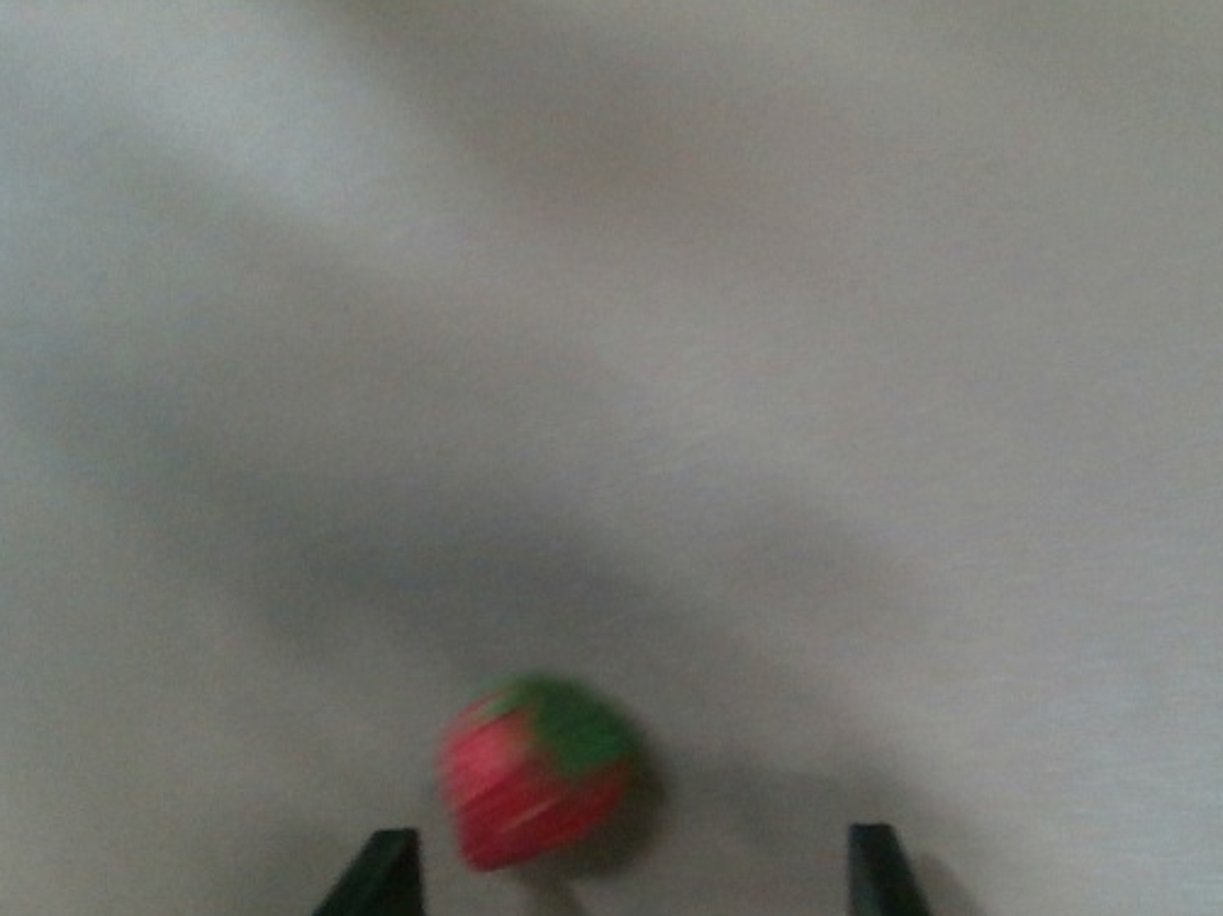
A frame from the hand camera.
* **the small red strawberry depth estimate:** 6.7 inches
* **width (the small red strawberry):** 1.4 inches
